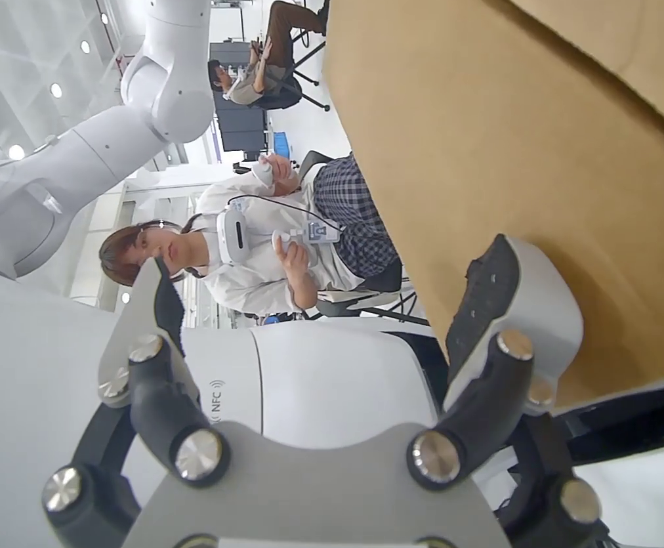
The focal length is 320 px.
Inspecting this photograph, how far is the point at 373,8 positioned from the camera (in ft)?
0.534

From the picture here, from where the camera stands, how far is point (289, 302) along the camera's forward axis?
0.995 m

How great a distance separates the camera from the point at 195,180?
17.739ft

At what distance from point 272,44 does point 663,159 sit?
9.083 ft

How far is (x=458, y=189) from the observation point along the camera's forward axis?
0.408 feet

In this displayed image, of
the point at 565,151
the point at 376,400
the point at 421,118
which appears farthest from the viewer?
the point at 376,400

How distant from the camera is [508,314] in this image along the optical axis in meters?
0.077

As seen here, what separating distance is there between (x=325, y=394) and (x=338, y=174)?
580 millimetres

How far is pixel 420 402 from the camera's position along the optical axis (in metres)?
0.355

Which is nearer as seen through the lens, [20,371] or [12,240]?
[20,371]

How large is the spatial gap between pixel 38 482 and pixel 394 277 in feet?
2.884

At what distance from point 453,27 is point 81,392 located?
1.124ft

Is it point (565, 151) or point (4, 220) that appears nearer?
point (565, 151)

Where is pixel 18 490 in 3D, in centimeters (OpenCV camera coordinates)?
(-20.4, 14.3, 19.5)

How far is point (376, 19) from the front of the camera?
16.1 cm

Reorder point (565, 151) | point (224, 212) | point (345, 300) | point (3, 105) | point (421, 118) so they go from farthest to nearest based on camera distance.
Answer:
point (3, 105), point (345, 300), point (224, 212), point (421, 118), point (565, 151)

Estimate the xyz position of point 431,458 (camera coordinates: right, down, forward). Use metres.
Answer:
(0.017, 0.032, 0.057)

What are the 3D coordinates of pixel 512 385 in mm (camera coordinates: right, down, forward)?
(38, 24, 67)

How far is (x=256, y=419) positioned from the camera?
289 millimetres

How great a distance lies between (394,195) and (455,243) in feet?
0.194

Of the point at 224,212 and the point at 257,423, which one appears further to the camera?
the point at 224,212

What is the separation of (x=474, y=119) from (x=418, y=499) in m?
0.114

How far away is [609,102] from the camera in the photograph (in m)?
0.069
